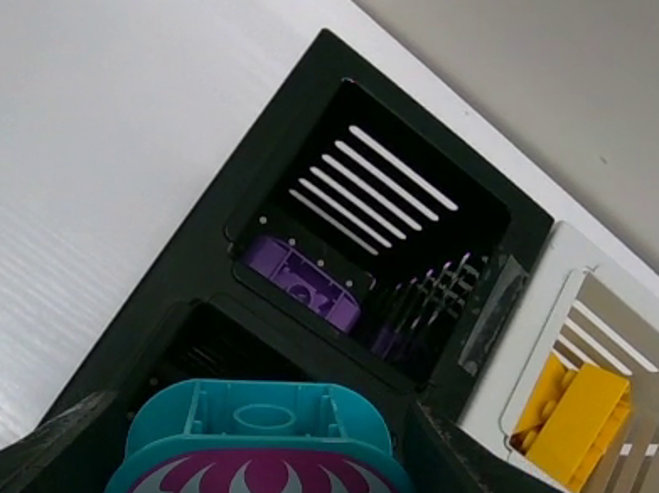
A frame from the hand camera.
> If this photo were turned upside down, which would then appear lower in it: the purple lego at <268, 256> or the yellow lego at <577, 411>?
the purple lego
> Would pushing the purple lego at <268, 256> to the left, as seen from the camera, move it toward the yellow lego at <577, 411>?
no
> If the arm carries something sideways from the yellow lego at <577, 411> to the purple lego at <268, 256>, which direction does it move across the picture, right or left?
left
